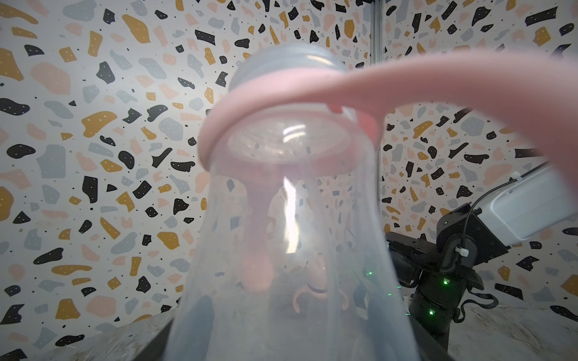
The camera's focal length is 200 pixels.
(1) Estimate the distance from the camera to the spot at pixel 168,168. In cm, please. Answer in JSON.
Solution: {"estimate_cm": 54.5}
(2) Give the depth of the spot at pixel 69,38 relative to the camera. In cm, please. Answer in JSON.
Solution: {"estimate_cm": 43.1}
(3) Compute the depth of the spot at pixel 308,255 in camera coordinates. In cm, please. Answer in JSON.
Solution: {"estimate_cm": 12.6}
